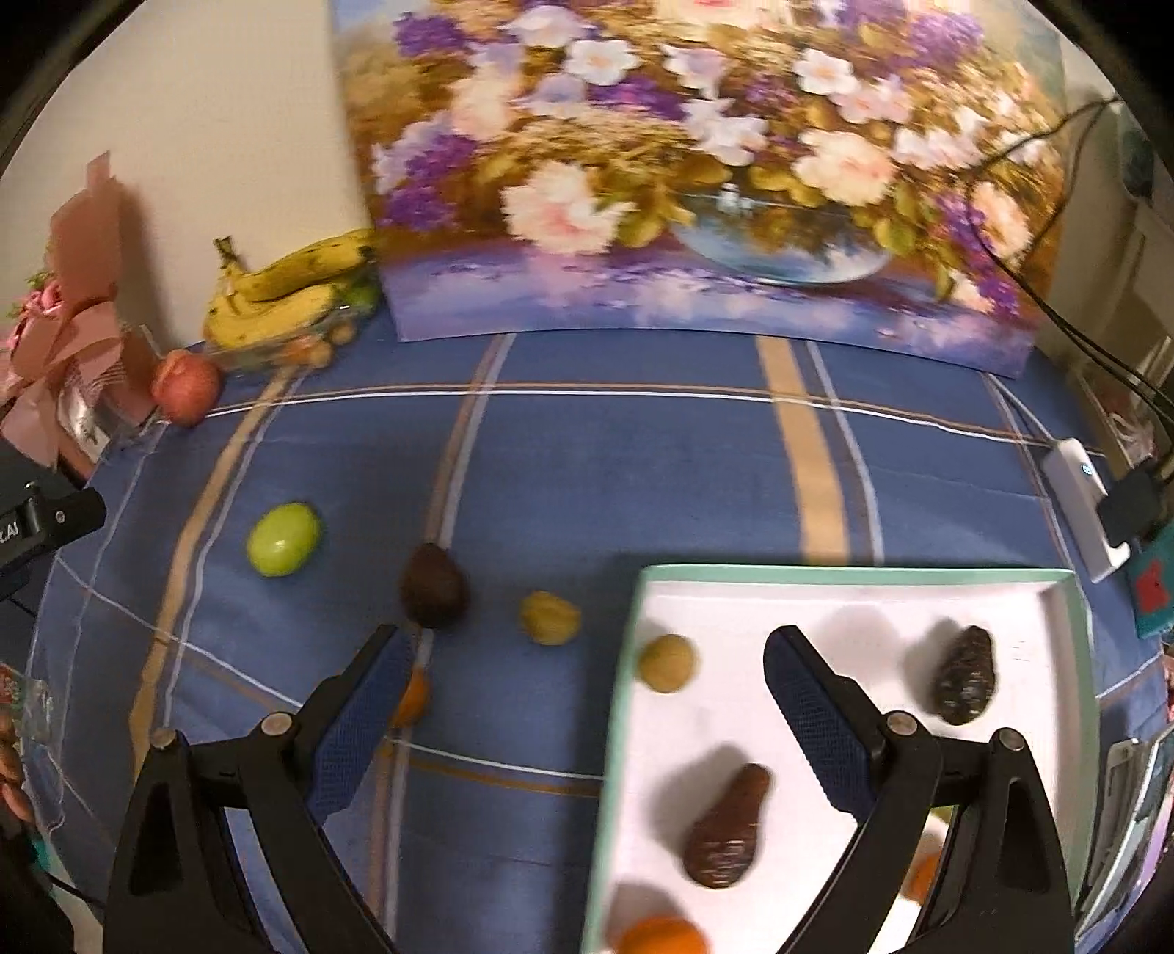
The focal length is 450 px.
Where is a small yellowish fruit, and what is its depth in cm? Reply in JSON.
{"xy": [665, 661], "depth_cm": 17.6}
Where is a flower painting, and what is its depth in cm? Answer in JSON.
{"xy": [698, 169], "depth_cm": 22.8}
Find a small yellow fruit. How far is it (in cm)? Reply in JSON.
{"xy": [549, 618], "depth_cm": 19.4}
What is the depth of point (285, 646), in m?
0.210
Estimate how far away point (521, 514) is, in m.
0.241
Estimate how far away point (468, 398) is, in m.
0.294
